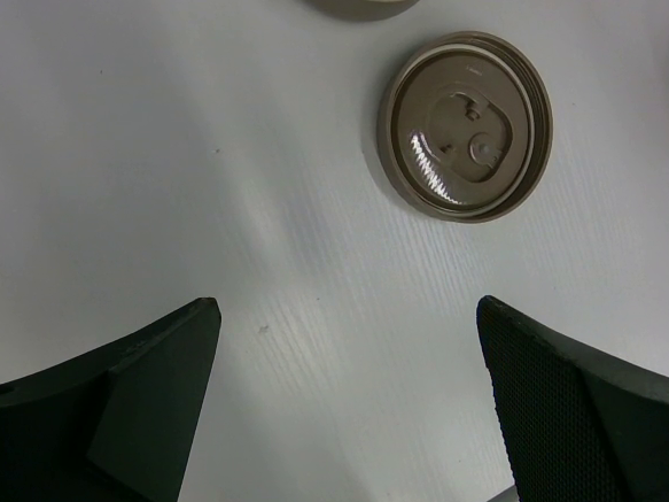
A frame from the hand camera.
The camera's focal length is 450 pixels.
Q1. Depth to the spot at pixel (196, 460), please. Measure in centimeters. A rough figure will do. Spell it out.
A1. twenty-six centimetres

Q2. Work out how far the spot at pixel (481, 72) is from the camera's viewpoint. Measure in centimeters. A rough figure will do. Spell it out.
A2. twenty-eight centimetres

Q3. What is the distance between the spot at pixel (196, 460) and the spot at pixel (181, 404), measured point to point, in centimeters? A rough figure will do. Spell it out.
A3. seventeen centimetres

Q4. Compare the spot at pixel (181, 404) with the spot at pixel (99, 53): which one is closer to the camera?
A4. the spot at pixel (181, 404)

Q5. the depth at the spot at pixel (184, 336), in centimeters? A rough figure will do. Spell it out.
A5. twelve centimetres

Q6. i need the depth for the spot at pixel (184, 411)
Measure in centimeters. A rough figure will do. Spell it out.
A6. twelve centimetres

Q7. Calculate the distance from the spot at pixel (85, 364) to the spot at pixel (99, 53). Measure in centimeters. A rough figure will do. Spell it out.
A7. twenty centimetres

